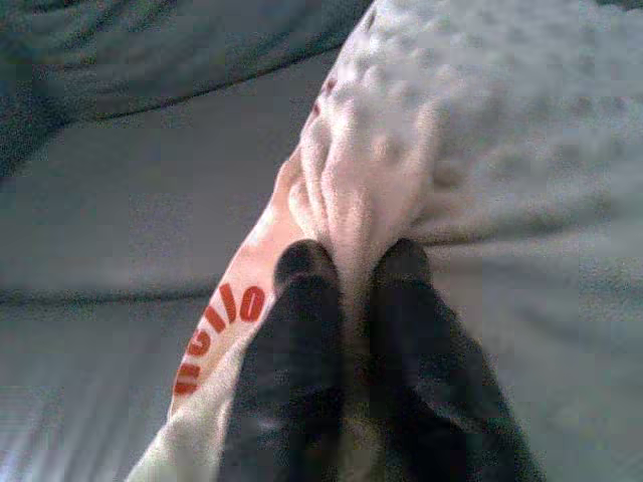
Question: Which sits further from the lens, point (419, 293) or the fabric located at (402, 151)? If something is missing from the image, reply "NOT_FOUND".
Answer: The fabric located at (402, 151).

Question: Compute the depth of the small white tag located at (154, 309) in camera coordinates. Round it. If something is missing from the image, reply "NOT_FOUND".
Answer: NOT_FOUND

